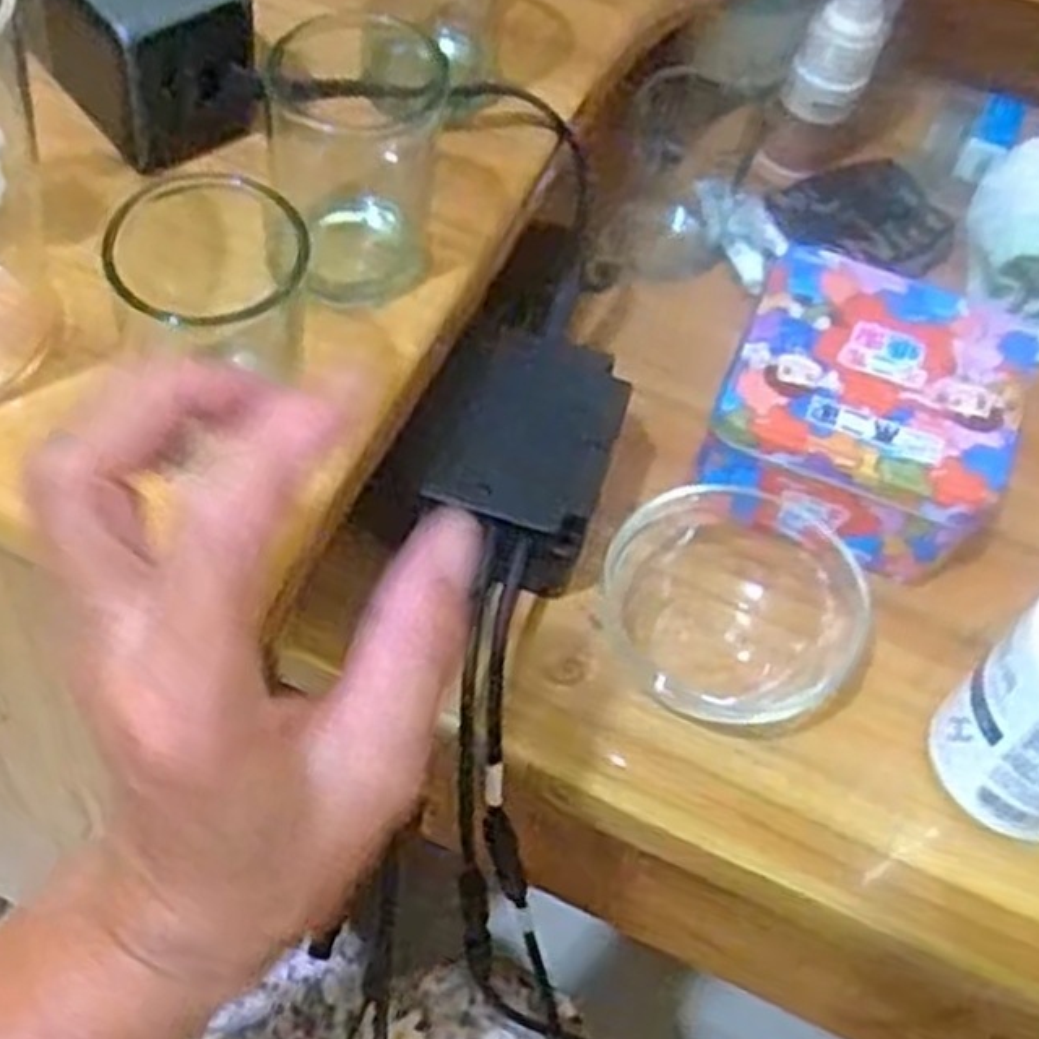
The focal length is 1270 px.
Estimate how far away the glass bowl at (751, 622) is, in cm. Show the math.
Endpoints: (597, 607), (872, 607)
Physical size ≈ 9.9 cm
Apparent size = 872 - 597 = 275 px
Distance = focal length · physical size / apparent size = 1270 · 9.9 / 275 = 45.7 cm
